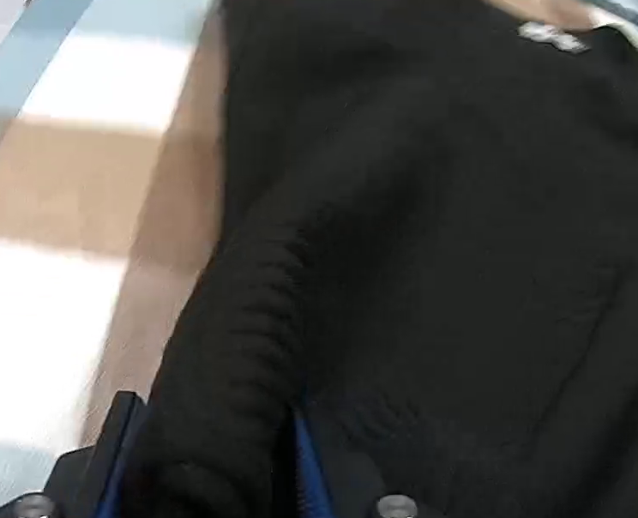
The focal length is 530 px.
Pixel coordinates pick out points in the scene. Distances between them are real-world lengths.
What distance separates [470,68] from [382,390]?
204 millimetres

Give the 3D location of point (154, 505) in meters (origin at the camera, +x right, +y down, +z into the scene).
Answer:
(-0.031, 0.049, 0.092)

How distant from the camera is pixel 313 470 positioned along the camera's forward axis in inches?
3.56

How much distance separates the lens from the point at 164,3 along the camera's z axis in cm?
28.4

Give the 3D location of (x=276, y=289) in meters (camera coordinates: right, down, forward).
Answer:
(-0.011, 0.008, 0.132)

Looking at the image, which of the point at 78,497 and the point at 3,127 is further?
the point at 3,127

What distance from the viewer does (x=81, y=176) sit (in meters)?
0.196

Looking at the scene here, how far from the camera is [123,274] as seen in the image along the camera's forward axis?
0.177 metres

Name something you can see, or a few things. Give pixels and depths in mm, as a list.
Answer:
- sleeve (230, 369): 113 mm

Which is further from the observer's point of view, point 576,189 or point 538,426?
point 576,189

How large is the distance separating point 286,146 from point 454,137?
82 millimetres

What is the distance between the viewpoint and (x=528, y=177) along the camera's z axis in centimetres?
24.0

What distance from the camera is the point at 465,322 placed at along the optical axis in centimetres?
18.5

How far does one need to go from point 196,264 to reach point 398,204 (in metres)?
0.078

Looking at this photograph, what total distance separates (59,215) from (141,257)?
0.038 metres

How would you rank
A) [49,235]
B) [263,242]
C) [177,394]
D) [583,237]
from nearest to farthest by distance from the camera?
[177,394], [263,242], [49,235], [583,237]

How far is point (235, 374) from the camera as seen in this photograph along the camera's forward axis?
0.112 m

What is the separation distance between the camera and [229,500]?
0.094 m
